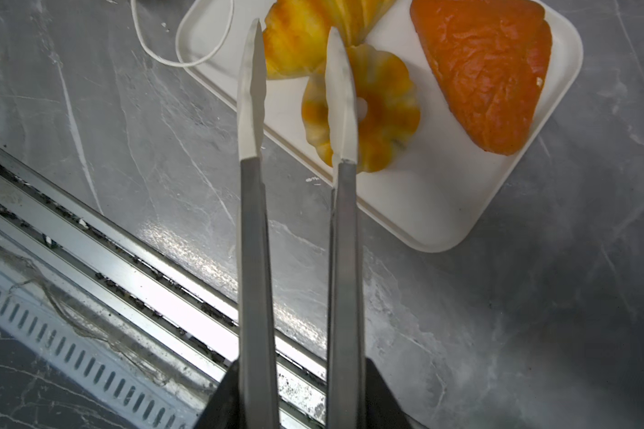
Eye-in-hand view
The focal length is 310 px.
<question>Quick check: is the orange-brown pastry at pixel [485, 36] left or right of the hand in the frame?
[a] right [b] left</question>
<answer>[a] right</answer>
<question>Determine whether the tray at pixel [427, 198] lies to the left or right of the gripper fingers in image coordinates.
[a] right [b] left</question>
<answer>[a] right</answer>
<question>On the screen, to get to the orange-brown pastry, which vertical direction does the tray at pixel [427, 198] need to take?
[a] up [b] down</question>
<answer>[a] up</answer>
